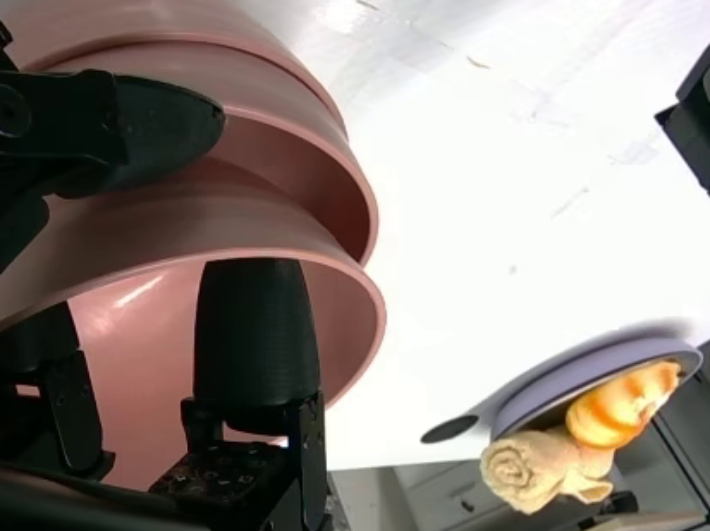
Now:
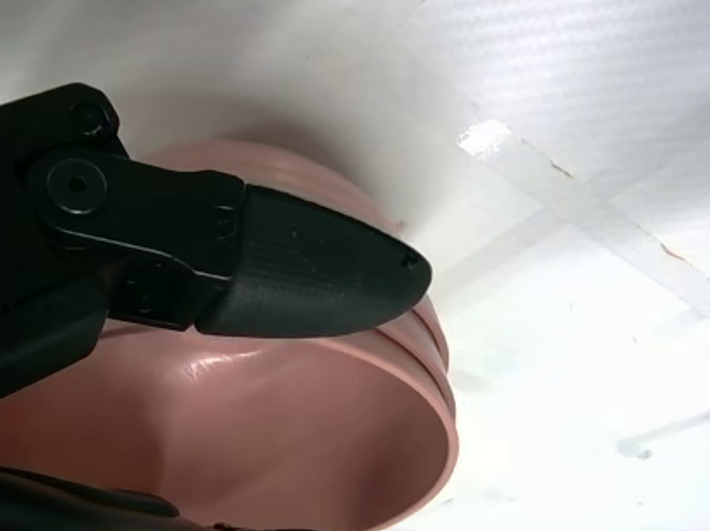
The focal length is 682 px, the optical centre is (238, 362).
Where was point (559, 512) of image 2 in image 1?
[459, 351]
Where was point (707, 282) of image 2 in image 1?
[516, 90]
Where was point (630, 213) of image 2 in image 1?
[436, 40]
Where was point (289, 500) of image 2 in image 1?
hidden
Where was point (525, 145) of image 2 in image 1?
out of view
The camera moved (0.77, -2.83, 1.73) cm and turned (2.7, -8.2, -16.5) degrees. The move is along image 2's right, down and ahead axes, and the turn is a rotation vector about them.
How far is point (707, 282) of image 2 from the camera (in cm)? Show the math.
Same point in image 1: (516, 90)
Lens distortion: too large to triangulate
Estimated depth ≈ 24.9 cm
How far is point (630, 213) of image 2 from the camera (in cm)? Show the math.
Same point in image 1: (436, 40)
Lens distortion: small
Without the rotation = (436, 40) rotated by (-2.7, 8.2, 16.5) degrees = (626, 145)
Shift in y = 145 - 213 = -68 px
Pixels from centre = 145 - 362 = -217 px
Depth = (focal length * move down - pixels from centre * move ahead) / shift = (682 * (-2.83) - (-217) * 1.73) / (-68) = (-1930.06 - (-375.41)) / (-68) = -1554.65 / (-68) = 22.9 cm
